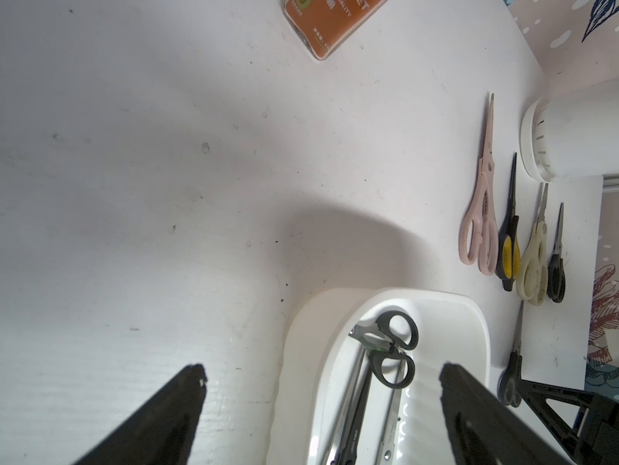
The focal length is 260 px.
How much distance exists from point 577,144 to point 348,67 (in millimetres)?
336

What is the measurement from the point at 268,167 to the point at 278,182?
11 millimetres

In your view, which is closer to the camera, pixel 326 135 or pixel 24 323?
pixel 24 323

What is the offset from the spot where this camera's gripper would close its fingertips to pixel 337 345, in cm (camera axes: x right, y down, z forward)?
(0.8, 0.2, 3.0)

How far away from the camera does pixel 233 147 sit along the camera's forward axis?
0.165 meters

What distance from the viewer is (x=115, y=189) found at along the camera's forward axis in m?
0.138

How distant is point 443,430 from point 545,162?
0.363 metres

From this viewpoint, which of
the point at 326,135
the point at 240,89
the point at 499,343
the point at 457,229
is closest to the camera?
the point at 240,89

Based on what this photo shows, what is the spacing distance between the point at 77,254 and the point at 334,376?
0.178 m

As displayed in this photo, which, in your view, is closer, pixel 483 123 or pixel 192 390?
pixel 192 390

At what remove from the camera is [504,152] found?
1.131 feet

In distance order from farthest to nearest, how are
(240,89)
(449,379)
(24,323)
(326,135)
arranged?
1. (326,135)
2. (240,89)
3. (24,323)
4. (449,379)

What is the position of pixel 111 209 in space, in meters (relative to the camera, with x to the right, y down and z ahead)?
(-0.099, -0.011, 0.137)

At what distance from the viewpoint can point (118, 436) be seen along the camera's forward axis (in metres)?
0.067

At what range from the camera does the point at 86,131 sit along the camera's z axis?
0.132 metres

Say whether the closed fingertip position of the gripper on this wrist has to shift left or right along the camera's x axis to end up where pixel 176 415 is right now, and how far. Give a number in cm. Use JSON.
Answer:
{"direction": "left", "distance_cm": 4.5}

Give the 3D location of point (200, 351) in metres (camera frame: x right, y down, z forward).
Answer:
(-0.064, 0.065, 0.158)

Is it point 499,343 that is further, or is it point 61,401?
point 499,343

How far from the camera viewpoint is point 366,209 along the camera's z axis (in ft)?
0.723

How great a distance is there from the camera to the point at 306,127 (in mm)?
191

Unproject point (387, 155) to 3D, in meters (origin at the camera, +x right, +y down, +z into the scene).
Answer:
(0.071, -0.065, 0.232)

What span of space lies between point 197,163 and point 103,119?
1.79 inches

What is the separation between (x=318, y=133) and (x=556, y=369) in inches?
23.44

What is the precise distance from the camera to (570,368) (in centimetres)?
49.0

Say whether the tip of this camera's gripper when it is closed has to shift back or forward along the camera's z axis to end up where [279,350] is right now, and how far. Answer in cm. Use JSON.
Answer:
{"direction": "forward", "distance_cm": 8.8}

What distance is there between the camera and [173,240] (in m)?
0.150

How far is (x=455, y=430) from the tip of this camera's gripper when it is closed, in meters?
0.047
